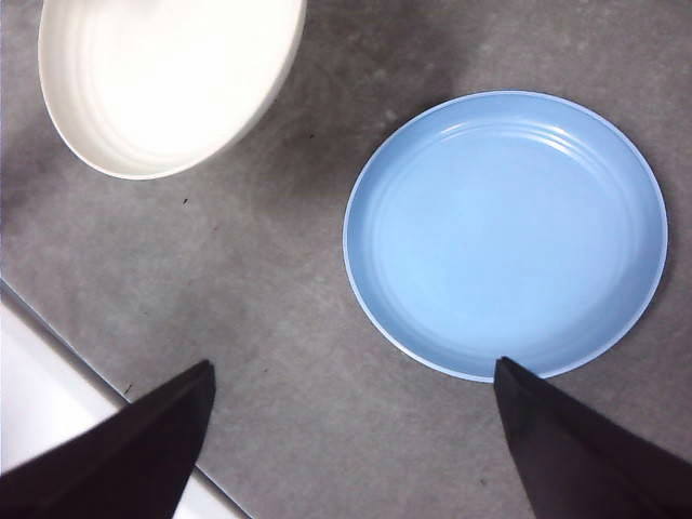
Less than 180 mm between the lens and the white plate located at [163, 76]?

no

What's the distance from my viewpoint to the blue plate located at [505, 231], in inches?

about 13.0 in

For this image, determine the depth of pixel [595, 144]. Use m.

about 0.321 m

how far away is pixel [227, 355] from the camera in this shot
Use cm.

about 36.4 cm

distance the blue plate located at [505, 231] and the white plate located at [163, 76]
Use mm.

about 246 mm

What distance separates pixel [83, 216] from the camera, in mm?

about 443 mm

